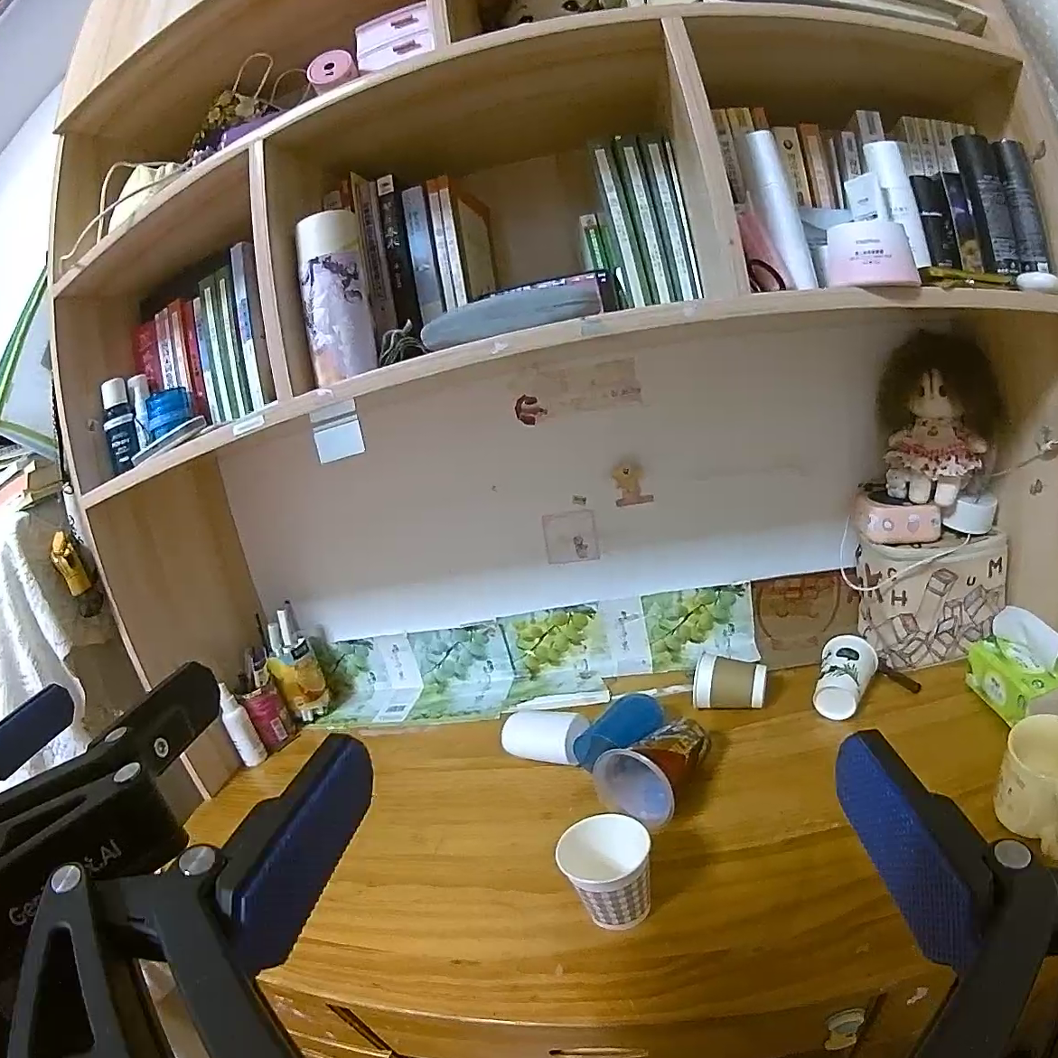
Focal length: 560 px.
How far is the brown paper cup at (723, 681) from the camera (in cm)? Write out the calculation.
Actual size ≈ 8.6 cm
Edge pixels: (693, 681), (766, 681)
Apparent size = 766 - 693 = 73 px
Depth = focal length × actual size / apparent size = 560 × 8.6 / 73 = 66.0 cm
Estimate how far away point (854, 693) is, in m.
0.57
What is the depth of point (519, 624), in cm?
79.9
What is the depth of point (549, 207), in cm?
58.9
